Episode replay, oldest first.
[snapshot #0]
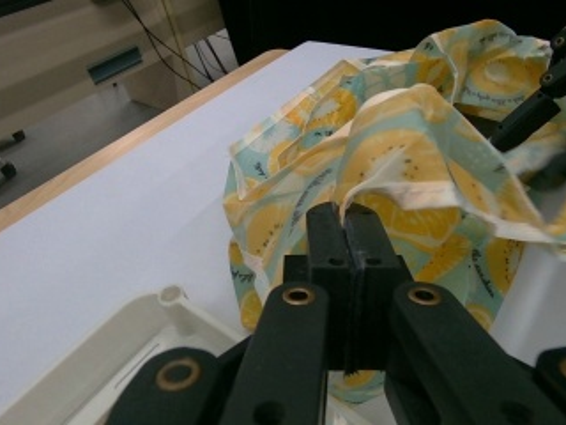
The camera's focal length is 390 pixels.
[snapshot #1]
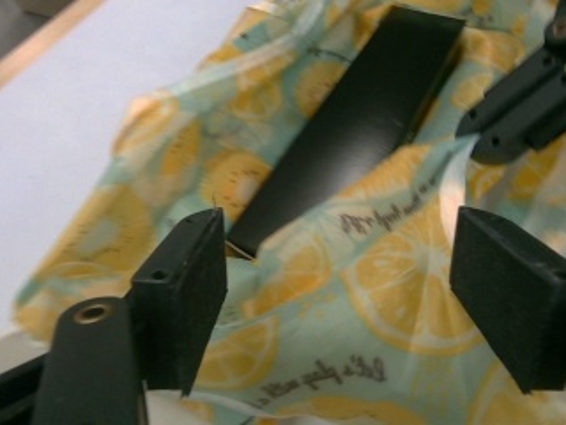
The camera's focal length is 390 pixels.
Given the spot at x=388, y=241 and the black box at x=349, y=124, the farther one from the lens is the black box at x=349, y=124.
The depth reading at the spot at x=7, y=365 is 19 centimeters.
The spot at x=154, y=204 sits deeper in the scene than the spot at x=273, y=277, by 4 centimeters.
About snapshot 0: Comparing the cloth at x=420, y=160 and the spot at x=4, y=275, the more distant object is the spot at x=4, y=275.
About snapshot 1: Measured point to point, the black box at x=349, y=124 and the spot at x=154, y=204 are 10 centimeters apart.
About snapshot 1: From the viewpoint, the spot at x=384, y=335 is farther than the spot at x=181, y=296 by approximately 4 centimeters.
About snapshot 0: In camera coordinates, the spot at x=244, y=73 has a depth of 62 centimeters.
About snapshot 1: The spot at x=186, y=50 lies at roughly 34 centimeters from the camera.
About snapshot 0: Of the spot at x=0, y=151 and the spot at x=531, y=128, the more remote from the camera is the spot at x=0, y=151.
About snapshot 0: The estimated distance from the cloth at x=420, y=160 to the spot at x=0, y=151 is 219 centimeters.
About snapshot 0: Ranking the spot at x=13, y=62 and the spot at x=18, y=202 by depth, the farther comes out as the spot at x=13, y=62.
